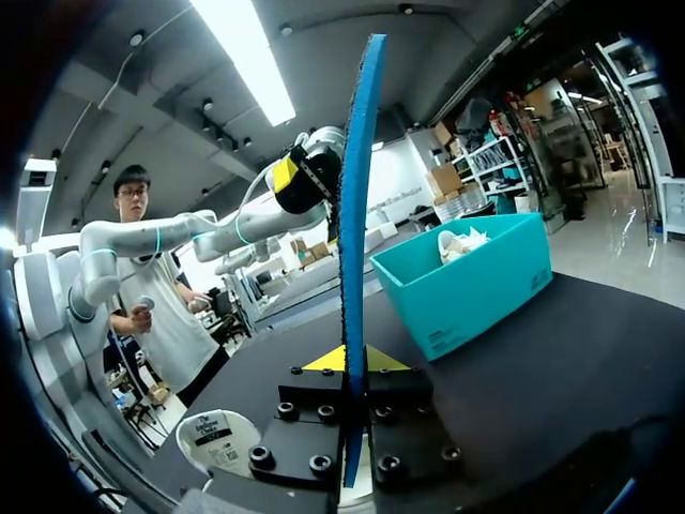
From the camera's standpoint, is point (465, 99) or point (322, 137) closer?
point (322, 137)

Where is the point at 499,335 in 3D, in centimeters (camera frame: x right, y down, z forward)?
(22.2, 11.3, 28.9)

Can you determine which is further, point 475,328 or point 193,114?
point 193,114

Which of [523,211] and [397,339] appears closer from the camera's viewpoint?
[397,339]

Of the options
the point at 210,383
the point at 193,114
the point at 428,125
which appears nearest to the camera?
the point at 210,383

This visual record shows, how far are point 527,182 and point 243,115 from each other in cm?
421.8

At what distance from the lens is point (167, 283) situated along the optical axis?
79.1 centimetres

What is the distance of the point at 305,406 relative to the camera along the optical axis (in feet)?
0.225

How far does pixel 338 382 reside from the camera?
0.074 m

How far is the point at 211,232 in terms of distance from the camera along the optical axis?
582 mm

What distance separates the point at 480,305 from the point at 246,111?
3.740 m

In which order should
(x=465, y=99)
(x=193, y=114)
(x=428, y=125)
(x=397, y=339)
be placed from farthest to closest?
(x=428, y=125), (x=465, y=99), (x=193, y=114), (x=397, y=339)

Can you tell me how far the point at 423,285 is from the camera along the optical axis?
29.5 centimetres

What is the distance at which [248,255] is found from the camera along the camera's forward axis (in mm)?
1767

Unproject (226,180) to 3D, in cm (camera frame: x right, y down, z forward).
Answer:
(-309.1, -196.4, 439.8)

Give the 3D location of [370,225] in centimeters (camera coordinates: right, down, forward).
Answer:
(24.9, -71.3, 414.2)

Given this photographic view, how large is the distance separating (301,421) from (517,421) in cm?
23.0

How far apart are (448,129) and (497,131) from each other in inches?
68.59

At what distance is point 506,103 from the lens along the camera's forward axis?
1.857m

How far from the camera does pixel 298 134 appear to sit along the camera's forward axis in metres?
4.056

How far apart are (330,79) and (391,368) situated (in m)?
3.950

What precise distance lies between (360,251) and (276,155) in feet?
17.759

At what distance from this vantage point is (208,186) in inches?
164.64
